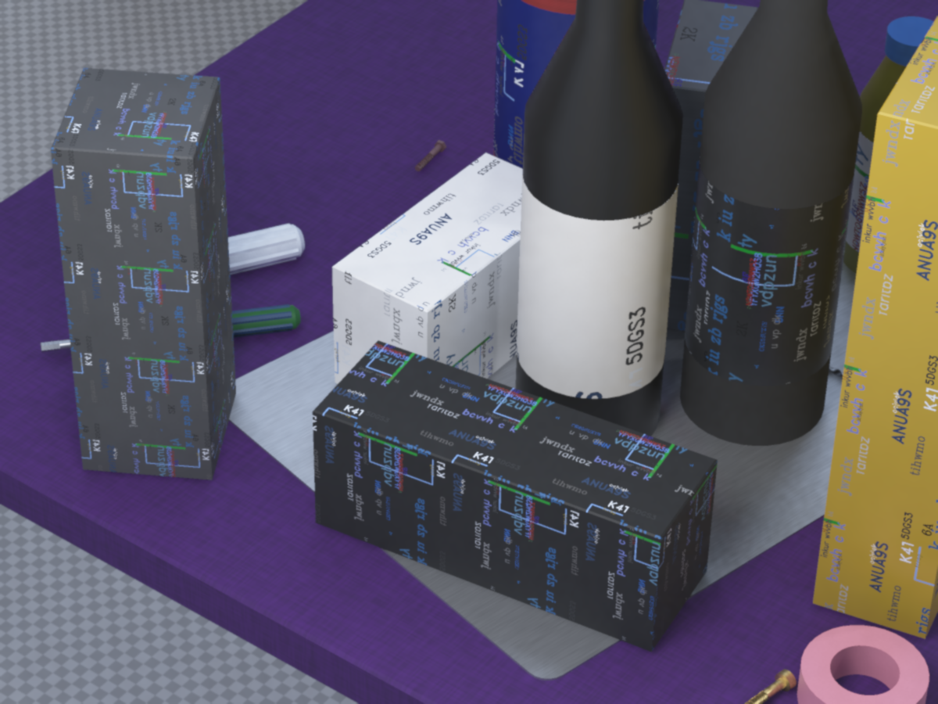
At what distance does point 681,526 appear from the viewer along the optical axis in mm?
1227

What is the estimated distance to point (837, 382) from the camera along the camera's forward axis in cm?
140.9

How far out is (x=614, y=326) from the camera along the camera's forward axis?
130.6 centimetres

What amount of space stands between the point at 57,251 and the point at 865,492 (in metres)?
0.509

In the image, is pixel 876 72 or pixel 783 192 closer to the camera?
pixel 783 192

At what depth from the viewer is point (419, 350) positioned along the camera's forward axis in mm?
1344

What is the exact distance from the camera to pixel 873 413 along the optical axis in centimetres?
119.3

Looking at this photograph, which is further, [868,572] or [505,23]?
[505,23]

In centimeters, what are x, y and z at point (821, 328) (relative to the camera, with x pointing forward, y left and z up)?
(133.4, -17.7, 1.2)

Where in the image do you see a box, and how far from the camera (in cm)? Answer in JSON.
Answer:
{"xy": [438, 277], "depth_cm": 134.7}

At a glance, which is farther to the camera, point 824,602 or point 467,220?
point 467,220

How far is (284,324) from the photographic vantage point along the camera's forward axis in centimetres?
143.0

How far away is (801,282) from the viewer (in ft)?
4.280

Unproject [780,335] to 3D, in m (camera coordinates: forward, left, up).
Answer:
(1.323, -0.155, 0.008)

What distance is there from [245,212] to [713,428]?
32.0 centimetres

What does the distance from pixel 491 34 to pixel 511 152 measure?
222 mm

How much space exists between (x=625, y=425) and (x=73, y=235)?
298mm

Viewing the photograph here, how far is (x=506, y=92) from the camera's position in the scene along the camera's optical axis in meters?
1.456
